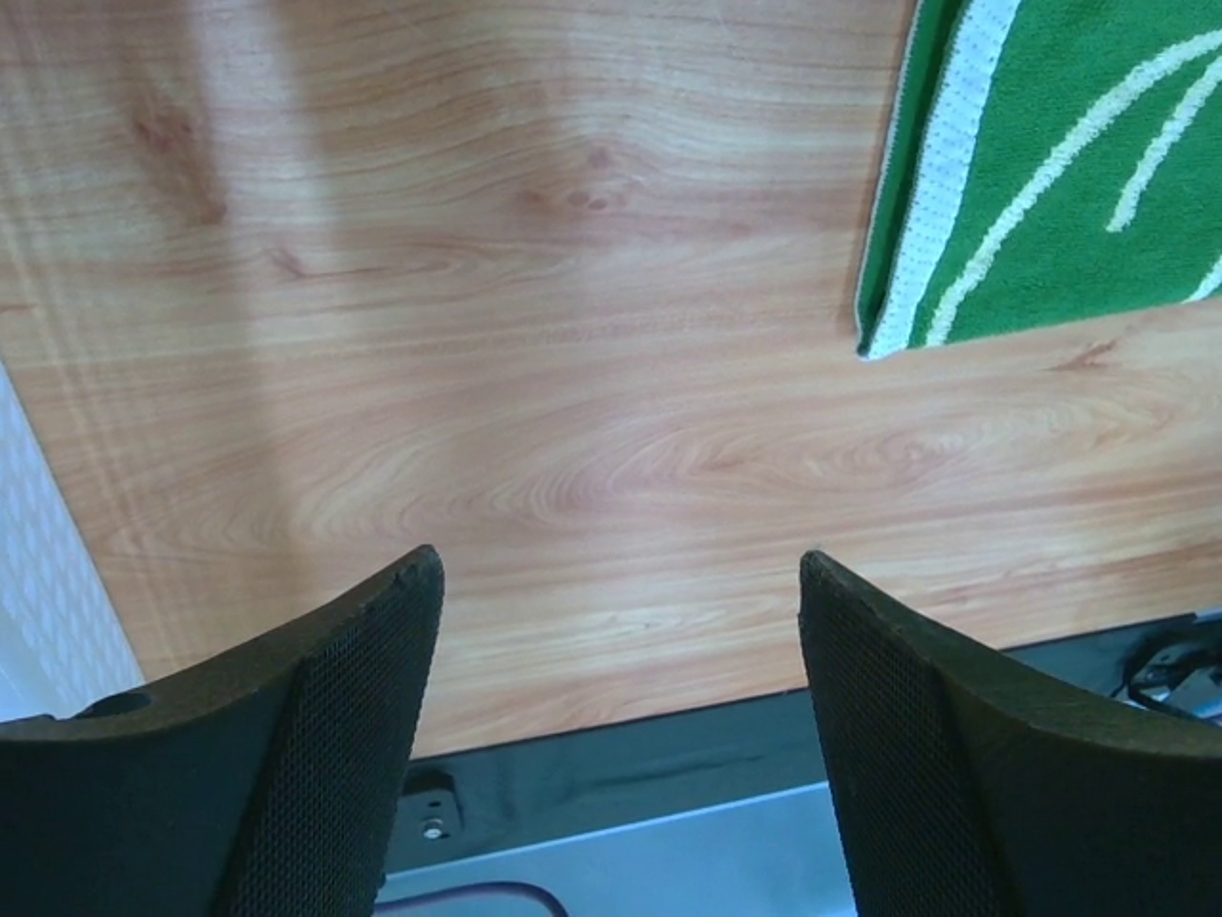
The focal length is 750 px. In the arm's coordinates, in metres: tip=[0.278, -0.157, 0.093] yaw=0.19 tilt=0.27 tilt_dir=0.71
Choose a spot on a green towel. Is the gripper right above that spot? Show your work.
Green towel: at (1051, 186)
Going straight down, the gripper lands at: (552, 343)
Gap right in the picture ≈ 0.137 m
Gap up in the picture ≈ 0.039 m
Picture right, in the arm's axes = (cos(yaw), sin(yaw)) = (cos(0.19), sin(0.19)) = (0.982, 0.189)
Picture up, in the arm's axes = (-sin(yaw), cos(yaw)) = (-0.189, 0.982)
Move = gap right × picture right + gap up × picture up = 0.137 × (0.982, 0.189) + 0.039 × (-0.189, 0.982) = (0.127, 0.064) m
Target = tip + move = (0.278, -0.157) + (0.127, 0.064) = (0.405, -0.093) m
Distance to move = √(0.127² + 0.064²) = 0.142 m
Lined up (within 0.02 m)? 0.142 ≥ 0.02, so no
